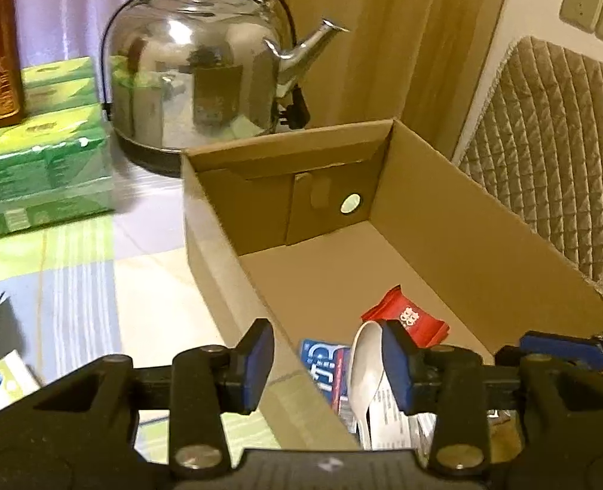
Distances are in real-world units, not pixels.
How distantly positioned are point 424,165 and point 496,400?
13.08 inches

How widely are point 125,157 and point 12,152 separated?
186 mm

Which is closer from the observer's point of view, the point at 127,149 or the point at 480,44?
the point at 127,149

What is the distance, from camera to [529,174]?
740 mm

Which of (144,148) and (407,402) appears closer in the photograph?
(407,402)

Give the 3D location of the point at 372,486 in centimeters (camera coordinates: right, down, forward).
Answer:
(1.0, 3.4, 5.7)

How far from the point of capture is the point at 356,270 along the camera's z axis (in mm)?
445

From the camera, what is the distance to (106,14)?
116.8 centimetres

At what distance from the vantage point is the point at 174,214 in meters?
0.473

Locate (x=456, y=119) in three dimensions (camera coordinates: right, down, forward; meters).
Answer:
(0.344, -0.277, 0.928)

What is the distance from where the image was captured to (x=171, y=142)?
50.3 cm

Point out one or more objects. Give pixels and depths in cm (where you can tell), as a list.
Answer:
- blue printed packet (324, 367)
- bench (58, 271): 38.7 cm

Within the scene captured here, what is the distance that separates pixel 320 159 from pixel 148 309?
203mm

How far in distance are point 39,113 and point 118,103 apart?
0.339 feet

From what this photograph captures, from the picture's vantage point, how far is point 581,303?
278 mm

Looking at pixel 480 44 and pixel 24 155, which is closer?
pixel 24 155

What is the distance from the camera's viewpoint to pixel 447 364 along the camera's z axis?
0.091 meters

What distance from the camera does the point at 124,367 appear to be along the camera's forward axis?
0.088m
